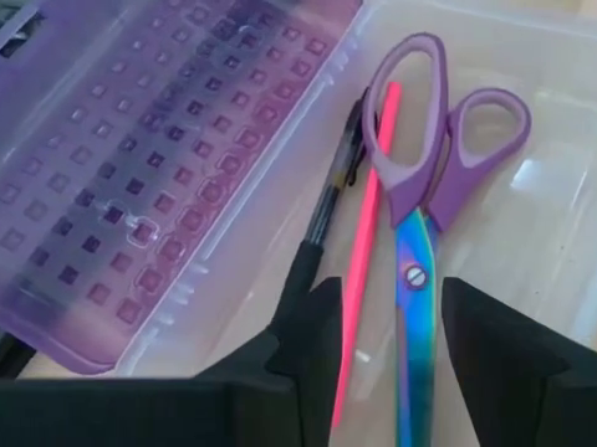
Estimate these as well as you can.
Q: From the camera's view, would pushing the pink pen at (367, 248) on its right side make it slide toward the purple lid at (131, 162)?
A: yes
Q: Which way does the purple lid at (131, 162) slide in the picture if it's pulled away from the purple-handled scissors at (423, 186), left or right?
A: left
Q: If this photo were mirrored side-to-side, on which side of centre would the purple-handled scissors at (423, 186) be: right or left?
A: left
